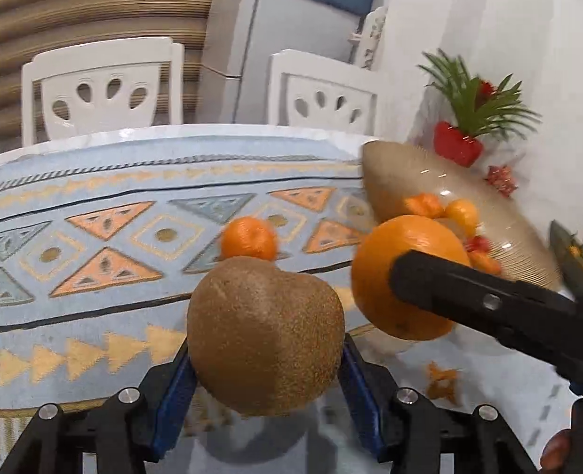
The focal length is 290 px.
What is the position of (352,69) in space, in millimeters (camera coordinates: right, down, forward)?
(171, -456, 688)

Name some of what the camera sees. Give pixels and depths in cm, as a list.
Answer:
- kiwi (265, 334): 8.0 cm
- patterned tablecloth (32, 287): 14.3 cm
- lone tangerine (249, 238): 19.6 cm

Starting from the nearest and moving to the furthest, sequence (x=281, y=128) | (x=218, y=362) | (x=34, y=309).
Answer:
(x=218, y=362) < (x=34, y=309) < (x=281, y=128)

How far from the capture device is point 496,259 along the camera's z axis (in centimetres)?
32.3

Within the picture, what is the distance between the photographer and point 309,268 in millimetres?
232

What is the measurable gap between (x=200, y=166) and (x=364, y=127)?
0.625m

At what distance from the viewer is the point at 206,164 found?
0.320 m

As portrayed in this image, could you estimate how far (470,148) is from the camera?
25.92 inches

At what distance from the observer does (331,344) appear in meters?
0.091

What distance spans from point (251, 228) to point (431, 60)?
2.517 ft

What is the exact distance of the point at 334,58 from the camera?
3.560ft

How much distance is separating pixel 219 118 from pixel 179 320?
1.097 metres

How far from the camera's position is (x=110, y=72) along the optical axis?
1.497ft

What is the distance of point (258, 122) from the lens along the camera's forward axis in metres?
1.148

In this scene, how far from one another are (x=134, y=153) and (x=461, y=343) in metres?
0.424

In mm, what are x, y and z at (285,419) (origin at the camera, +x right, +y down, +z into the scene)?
(-2, 96, 132)

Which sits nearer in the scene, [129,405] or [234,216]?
[129,405]

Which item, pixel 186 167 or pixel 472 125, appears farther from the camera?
pixel 472 125
